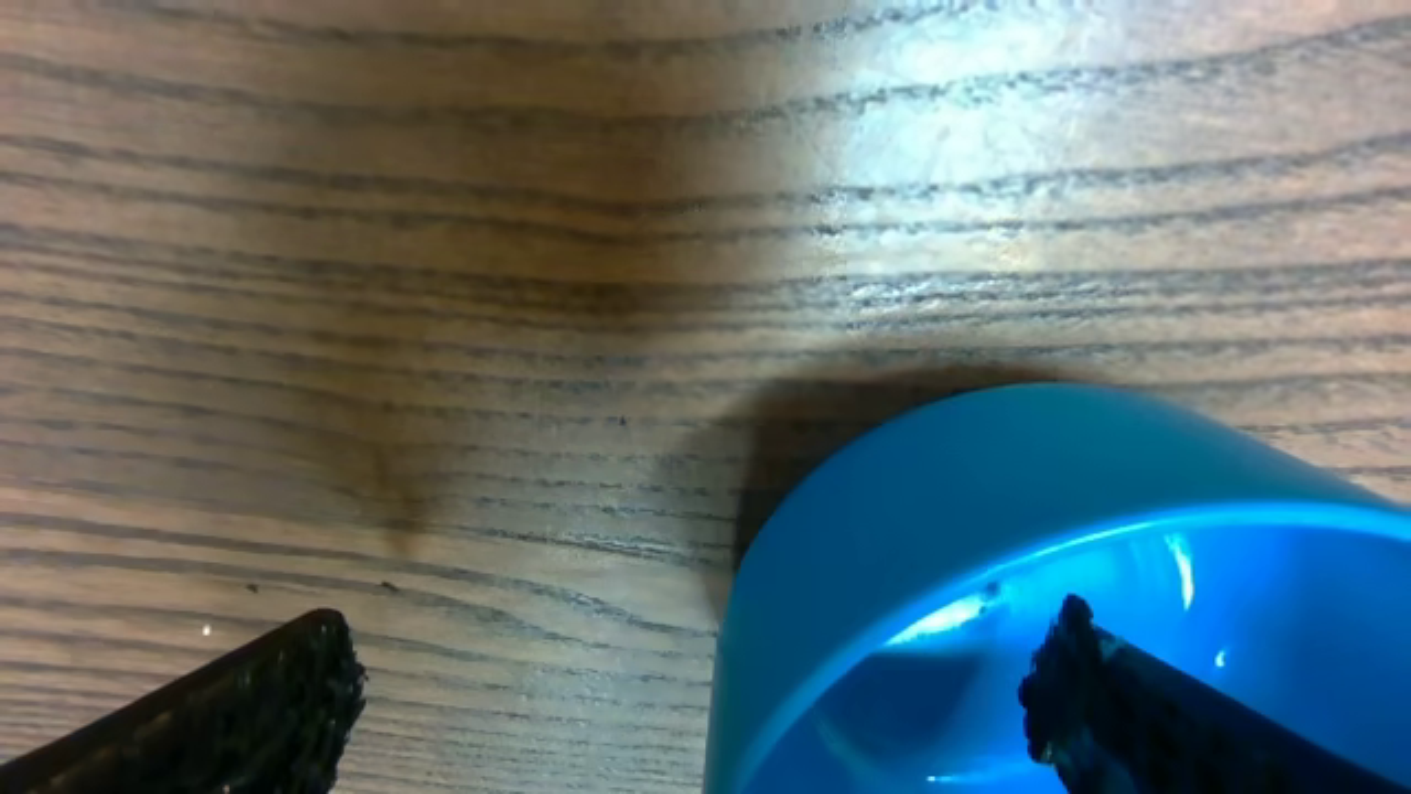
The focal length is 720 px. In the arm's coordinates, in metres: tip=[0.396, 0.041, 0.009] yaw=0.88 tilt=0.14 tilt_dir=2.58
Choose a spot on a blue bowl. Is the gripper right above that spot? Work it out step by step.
Blue bowl: pixel (1030, 495)
Going straight down, the gripper lands at: (704, 579)
Error right in the image ≈ 0.031 m
Error up in the image ≈ 0.033 m
Image right, in the arm's axes = (cos(yaw), sin(yaw)) = (cos(0.88), sin(0.88)) = (0.637, 0.771)
Image up, in the arm's axes = (-sin(yaw), cos(yaw)) = (-0.771, 0.637)
Move = error right × image right + error up × image up = 0.031 × (0.637, 0.771) + 0.033 × (-0.771, 0.637) = (-0.006, 0.045) m
Goal = tip + move = (0.396, 0.041) + (-0.006, 0.045) = (0.390, 0.086) m
Length of the move = √((-0.006)² + 0.045²) = 0.045 m
Lined up (within 0.02 m)? 0.045 ≥ 0.02, so no
